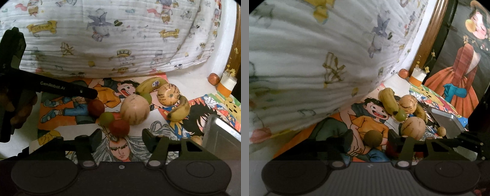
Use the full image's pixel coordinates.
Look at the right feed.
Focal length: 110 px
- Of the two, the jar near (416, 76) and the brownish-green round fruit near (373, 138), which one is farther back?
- The jar is the more distant one.
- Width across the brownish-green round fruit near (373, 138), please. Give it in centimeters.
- About 3 centimeters across.
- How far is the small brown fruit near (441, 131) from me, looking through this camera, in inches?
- Roughly 10 inches from the viewpoint.
